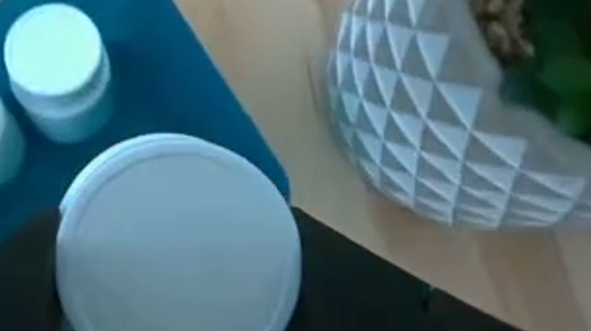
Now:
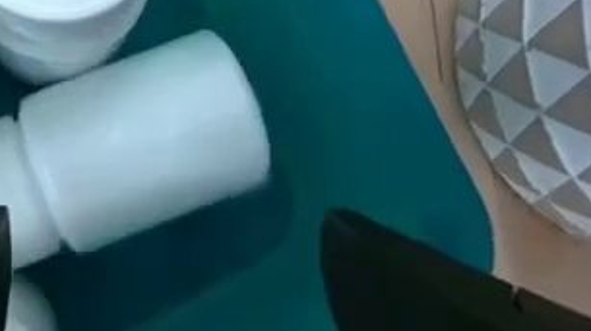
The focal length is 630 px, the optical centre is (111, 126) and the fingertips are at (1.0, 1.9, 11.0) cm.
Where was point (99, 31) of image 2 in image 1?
[78, 101]
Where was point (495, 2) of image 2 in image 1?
[342, 72]
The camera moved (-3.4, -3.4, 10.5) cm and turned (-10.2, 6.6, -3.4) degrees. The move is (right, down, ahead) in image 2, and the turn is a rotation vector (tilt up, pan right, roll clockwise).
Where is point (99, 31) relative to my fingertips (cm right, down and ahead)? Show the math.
Same point in image 1: (78, 101)
Lens distortion: small
Corrected for the turn = (78, 101) rotated by (10.2, -6.6, 3.4) degrees = (8, -19)
Parallax in x = 8 - 99 = -91 px
Pixels from centre = 8 - 111 = -103 px
Depth = (focal length * move right - pixels from centre * move ahead) / parallax = (630 * (-3.4) - (-103) * 10.5) / (-91) = (-2142 - (-1081.5)) / (-91) = -1060.5 / (-91) = 11.7 cm
Right of the camera = (x - centre x) * depth / focal length = (99 - 111) * 11.7 / 630 = -0.2 cm
Down from the camera = (y - centre y) * depth / focal length = (31 - 126) * 11.7 / 630 = -1.8 cm
From the fingertips = (right, down, depth) - fingertips = (-0.2, -1.8, 11.7) - (1.0, 1.9, 11.0) = (-1.2, -3.7, 0.7) cm
Would closing now pinch that exact spot? no
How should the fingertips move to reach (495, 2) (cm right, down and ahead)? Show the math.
Same point in image 1: (342, 72)
Lens distortion: small
Corrected for the turn = (342, 72) rotated by (10.2, -6.6, 3.4) degrees = (274, -28)
Parallax in x = 274 - 495 = -221 px
Pixels from centre = 274 - 111 = 163 px
Depth = (focal length * move right - pixels from centre * move ahead) / parallax = (630 * (-3.4) - 163 * 10.5) / (-221) = (-2142 - 1711.5) / (-221) = -3853.5 / (-221) = 17.4 cm
Right of the camera = (x - centre x) * depth / focal length = (495 - 111) * 17.4 / 630 = 10.6 cm
Down from the camera = (y - centre y) * depth / focal length = (2 - 126) * 17.4 / 630 = -3.4 cm
From the fingertips = (right, down, depth) - fingertips = (10.6, -3.4, 17.4) - (1.0, 1.9, 11.0) = (9.6, -5.3, 6.4) cm
Would closing now pinch that exact spot? no
